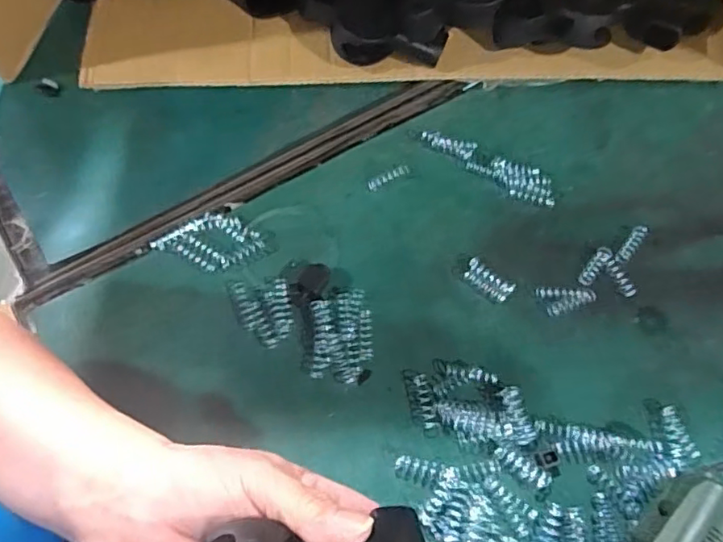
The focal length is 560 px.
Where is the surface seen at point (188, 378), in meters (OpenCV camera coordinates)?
(-0.127, 0.079, 0.406)

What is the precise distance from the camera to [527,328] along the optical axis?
1.467 ft

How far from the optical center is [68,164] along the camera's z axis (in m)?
0.475

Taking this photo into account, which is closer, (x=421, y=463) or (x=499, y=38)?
(x=421, y=463)

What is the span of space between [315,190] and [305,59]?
14.3 centimetres

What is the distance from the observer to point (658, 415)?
0.422m

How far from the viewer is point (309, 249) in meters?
0.460

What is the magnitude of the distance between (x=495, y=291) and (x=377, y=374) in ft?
0.391

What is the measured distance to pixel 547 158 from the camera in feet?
1.714

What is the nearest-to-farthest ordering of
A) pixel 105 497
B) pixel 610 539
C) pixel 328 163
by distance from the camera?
pixel 105 497 < pixel 610 539 < pixel 328 163

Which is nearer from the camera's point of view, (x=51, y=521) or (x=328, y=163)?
(x=51, y=521)

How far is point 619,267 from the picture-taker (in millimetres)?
475

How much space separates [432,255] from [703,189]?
0.881 ft

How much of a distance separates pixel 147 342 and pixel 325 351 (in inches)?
5.26

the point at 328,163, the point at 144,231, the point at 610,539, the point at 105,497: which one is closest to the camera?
the point at 105,497

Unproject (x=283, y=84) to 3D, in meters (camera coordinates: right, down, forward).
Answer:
(-0.075, -0.178, 0.528)

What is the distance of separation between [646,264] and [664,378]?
10.0 cm

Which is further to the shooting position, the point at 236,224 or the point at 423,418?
the point at 236,224

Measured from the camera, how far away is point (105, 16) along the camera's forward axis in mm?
551

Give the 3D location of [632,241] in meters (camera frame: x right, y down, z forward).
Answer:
(0.232, -0.025, 0.487)

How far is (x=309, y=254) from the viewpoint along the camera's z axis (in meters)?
0.459

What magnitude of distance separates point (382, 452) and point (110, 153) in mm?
341

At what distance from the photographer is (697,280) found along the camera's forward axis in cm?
48.4
